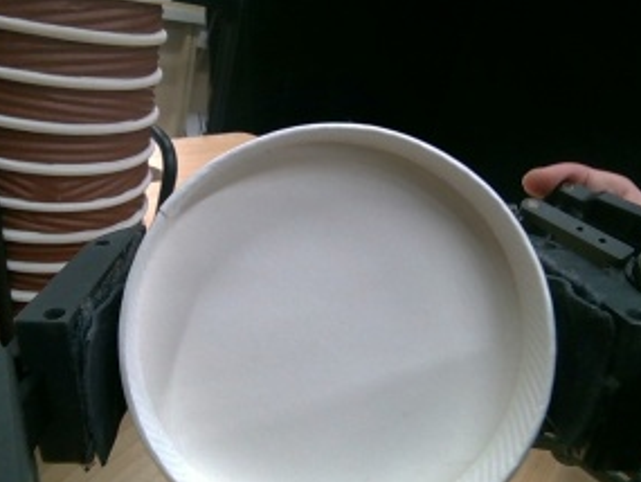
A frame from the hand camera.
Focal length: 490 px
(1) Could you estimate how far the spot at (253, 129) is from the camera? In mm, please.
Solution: 1688 mm
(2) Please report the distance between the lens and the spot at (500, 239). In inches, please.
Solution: 3.4 in
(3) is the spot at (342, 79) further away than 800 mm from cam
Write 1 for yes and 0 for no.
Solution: 1
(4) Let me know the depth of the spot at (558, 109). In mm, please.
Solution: 1138 mm
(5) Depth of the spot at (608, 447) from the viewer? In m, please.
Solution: 0.080 m
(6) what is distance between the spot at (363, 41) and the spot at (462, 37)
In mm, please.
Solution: 303 mm
